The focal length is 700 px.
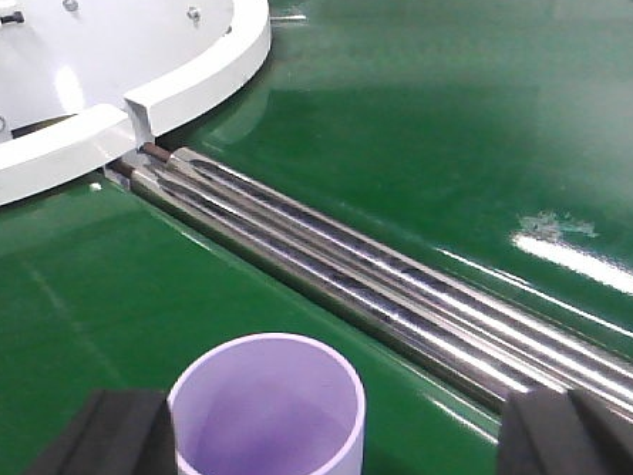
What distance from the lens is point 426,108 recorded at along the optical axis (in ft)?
2.19

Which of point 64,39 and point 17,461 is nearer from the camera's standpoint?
point 17,461

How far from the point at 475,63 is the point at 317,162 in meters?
0.24

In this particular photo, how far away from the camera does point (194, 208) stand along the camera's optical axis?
1.856 feet

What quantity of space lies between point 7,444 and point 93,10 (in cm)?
78.5

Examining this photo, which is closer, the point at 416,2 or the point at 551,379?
the point at 551,379

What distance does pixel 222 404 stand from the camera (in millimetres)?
307

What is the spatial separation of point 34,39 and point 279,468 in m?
0.89

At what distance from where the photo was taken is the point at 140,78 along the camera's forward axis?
106.6 centimetres

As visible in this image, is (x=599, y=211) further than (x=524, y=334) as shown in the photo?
Yes

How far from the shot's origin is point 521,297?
456 mm

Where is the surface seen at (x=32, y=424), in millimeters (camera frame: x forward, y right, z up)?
(399, -160, -105)

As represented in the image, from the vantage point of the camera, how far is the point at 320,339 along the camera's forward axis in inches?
17.25

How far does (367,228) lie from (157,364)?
0.618 feet

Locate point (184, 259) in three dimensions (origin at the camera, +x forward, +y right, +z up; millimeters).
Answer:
(509, -96, -16)

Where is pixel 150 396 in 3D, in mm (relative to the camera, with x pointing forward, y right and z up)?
(109, -26, -25)

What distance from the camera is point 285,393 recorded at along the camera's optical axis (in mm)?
315

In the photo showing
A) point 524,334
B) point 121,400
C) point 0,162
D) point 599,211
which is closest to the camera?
point 121,400

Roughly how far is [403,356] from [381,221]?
13.0 centimetres

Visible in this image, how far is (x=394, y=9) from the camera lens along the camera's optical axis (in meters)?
0.88

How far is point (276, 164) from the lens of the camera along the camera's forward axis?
1.992 ft

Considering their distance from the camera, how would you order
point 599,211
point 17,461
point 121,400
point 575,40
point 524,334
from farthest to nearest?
point 575,40
point 599,211
point 524,334
point 17,461
point 121,400

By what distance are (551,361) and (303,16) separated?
0.60 metres
